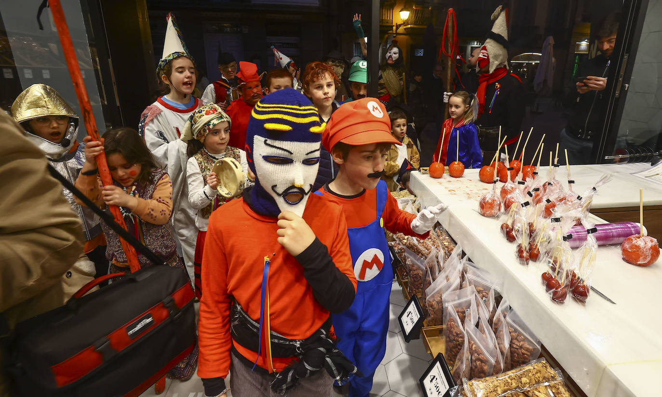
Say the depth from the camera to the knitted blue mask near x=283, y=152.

77.4 cm

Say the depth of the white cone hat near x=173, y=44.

196.3 cm

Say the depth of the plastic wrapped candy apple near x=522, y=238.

115.6 cm

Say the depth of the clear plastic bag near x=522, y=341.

102.9 cm

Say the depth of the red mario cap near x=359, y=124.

109.2 cm

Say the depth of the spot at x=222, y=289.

90.1 cm

